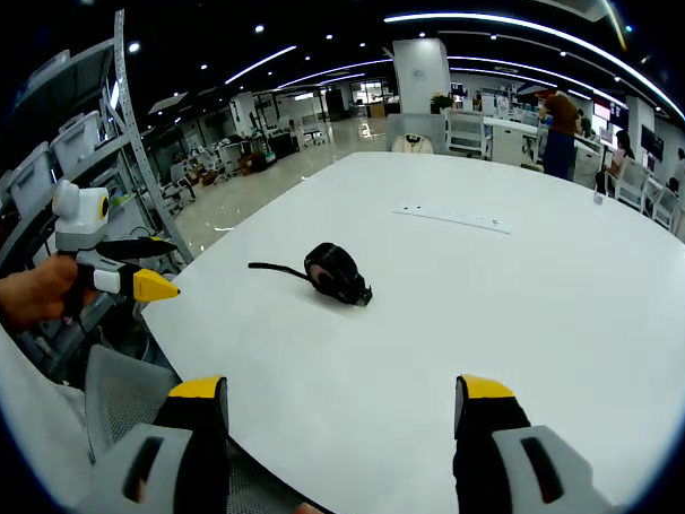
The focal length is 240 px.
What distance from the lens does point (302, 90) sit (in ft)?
16.544

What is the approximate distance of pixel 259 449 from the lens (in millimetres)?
205

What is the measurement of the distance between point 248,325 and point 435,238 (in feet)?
1.300

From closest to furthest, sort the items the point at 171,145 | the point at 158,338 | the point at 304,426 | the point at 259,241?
the point at 304,426, the point at 158,338, the point at 259,241, the point at 171,145

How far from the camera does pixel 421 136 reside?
1.484m

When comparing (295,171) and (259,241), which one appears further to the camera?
(295,171)

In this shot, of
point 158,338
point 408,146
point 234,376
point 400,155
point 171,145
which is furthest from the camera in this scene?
point 171,145

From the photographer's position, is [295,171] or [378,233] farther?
[295,171]

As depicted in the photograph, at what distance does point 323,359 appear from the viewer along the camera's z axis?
30.1cm

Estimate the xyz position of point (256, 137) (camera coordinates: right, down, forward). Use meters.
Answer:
(-1.828, -2.563, 4.402)

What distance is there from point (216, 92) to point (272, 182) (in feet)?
13.045

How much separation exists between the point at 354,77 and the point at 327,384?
667.9 centimetres

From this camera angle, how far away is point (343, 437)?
21.1 cm

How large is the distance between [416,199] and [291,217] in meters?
0.355

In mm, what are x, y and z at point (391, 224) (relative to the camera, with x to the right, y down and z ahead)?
(113, -76, 539)

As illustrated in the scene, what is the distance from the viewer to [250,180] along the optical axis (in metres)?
4.018

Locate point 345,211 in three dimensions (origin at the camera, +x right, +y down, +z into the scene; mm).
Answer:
(7, -120, 627)

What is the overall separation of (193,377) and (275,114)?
626.5cm

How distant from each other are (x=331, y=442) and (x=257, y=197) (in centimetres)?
338.8

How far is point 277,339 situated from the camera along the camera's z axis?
0.340 meters

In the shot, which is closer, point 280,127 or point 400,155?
point 400,155

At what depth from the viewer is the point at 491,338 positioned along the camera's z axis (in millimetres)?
271

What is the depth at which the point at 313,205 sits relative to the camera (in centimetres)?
70.3
